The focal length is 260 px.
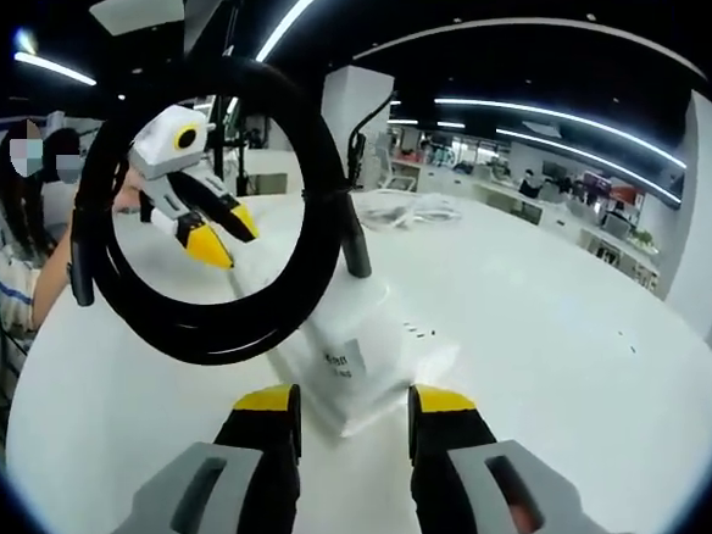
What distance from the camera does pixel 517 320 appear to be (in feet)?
0.752

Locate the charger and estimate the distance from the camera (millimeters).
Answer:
[357, 246], 88 millimeters

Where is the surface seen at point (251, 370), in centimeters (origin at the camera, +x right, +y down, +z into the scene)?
(-6.7, 6.5, 14.6)

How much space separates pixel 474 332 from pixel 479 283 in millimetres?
108

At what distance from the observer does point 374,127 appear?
4012mm

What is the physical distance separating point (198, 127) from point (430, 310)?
0.961 feet

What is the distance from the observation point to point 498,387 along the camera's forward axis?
0.150 metres

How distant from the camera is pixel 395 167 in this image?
329.2cm

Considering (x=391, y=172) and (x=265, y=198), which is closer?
(x=265, y=198)

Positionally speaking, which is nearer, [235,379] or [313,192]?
[313,192]

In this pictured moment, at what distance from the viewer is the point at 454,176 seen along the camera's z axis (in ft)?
8.197

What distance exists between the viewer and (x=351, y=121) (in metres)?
3.945

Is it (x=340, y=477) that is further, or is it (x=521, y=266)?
(x=521, y=266)

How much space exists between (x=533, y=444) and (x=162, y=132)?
1.240 feet

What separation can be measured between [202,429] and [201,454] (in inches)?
2.84

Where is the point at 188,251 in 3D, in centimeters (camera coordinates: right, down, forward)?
(-15.3, -1.5, 20.1)

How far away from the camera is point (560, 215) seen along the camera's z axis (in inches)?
66.99

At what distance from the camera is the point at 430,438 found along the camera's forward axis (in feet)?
0.215
